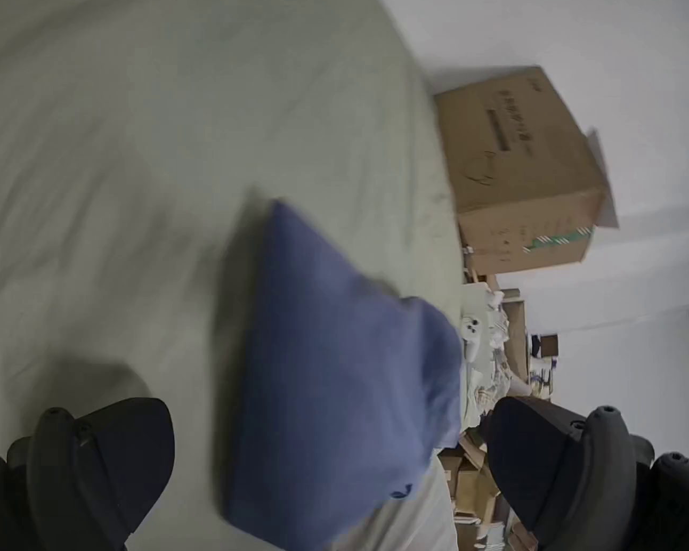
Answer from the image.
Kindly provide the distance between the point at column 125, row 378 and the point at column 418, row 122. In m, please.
Approximately 0.680 metres
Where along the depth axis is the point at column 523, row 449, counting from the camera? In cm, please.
Approximately 6.8 centimetres
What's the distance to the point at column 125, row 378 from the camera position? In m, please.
Approximately 0.086 metres
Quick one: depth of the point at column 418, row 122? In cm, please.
Approximately 60.1 centimetres
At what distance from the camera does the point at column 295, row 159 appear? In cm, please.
Approximately 19.1 centimetres
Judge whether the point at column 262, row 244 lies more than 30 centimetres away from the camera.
No
